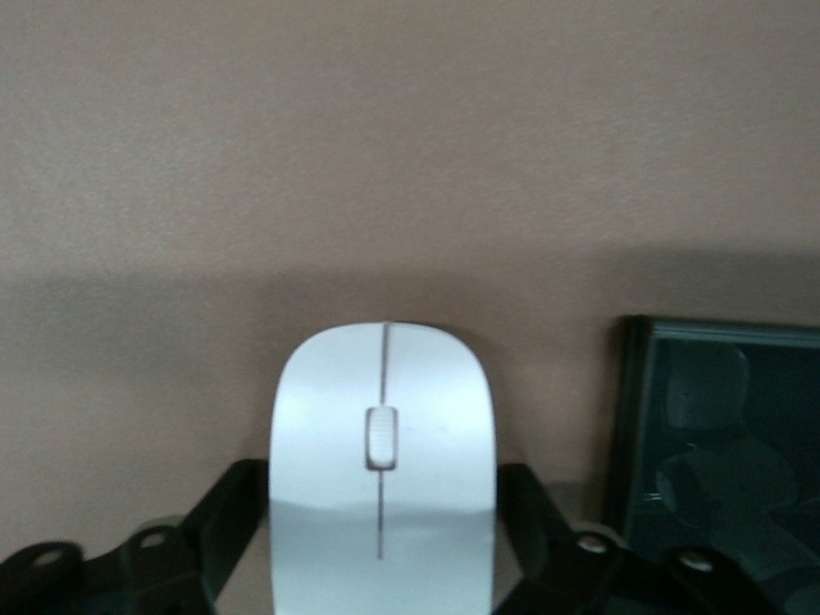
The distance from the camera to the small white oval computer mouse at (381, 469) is 12 centimetres.
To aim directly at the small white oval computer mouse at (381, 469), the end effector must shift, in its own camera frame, up.
